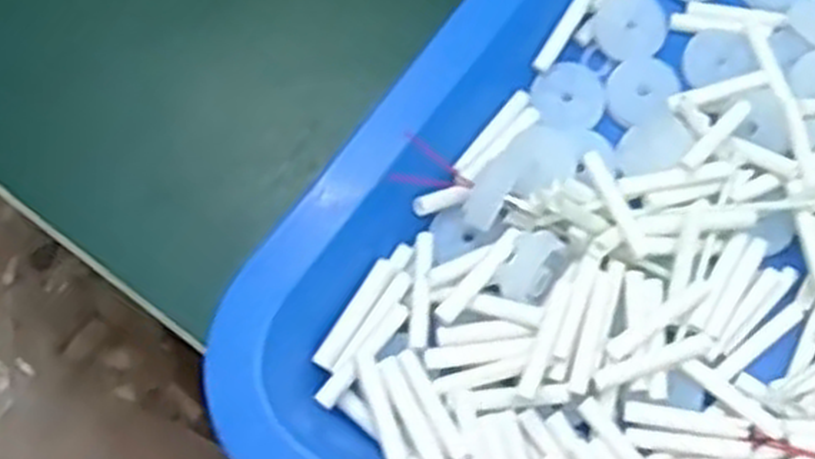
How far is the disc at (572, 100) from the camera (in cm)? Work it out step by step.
Endpoints: (529, 95), (605, 95)
Real size ≈ 2.1 cm
Apparent size = 605 - 529 = 76 px
Focal length ≈ 940 px
Depth = focal length * real size / apparent size = 940 * 2.1 / 76 = 26.0 cm
